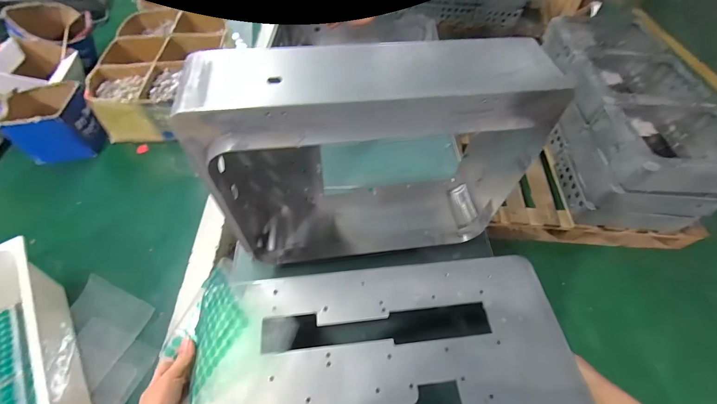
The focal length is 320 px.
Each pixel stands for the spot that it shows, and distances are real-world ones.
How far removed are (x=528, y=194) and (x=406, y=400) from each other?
126.8 centimetres

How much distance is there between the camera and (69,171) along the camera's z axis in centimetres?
72.2

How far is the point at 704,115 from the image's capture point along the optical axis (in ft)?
4.11

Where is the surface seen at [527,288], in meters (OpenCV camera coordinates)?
(0.235, 0.120, 0.441)

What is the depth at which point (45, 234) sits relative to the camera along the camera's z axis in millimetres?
631

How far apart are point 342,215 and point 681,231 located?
1542mm

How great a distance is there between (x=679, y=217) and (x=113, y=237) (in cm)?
185.4

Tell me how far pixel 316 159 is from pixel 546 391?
458mm

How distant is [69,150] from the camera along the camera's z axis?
0.70 meters

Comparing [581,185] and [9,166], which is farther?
[581,185]

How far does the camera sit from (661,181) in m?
1.09

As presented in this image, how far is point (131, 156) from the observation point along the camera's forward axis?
74.8 cm

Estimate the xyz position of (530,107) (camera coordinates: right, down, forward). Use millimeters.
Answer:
(202, -110, 372)

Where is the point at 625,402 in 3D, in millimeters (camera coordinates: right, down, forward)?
(292, 219, 346)

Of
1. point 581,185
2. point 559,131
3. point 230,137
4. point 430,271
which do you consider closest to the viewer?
point 230,137

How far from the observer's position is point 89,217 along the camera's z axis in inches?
25.72

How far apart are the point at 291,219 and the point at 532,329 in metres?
0.46

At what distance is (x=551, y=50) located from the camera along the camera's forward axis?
1585 millimetres

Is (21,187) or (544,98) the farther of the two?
(21,187)

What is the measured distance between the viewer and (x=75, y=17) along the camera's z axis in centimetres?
86.0

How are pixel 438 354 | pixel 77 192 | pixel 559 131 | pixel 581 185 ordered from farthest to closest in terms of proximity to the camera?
1. pixel 559 131
2. pixel 581 185
3. pixel 77 192
4. pixel 438 354

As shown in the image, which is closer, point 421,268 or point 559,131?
point 421,268

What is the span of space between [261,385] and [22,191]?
0.75 m
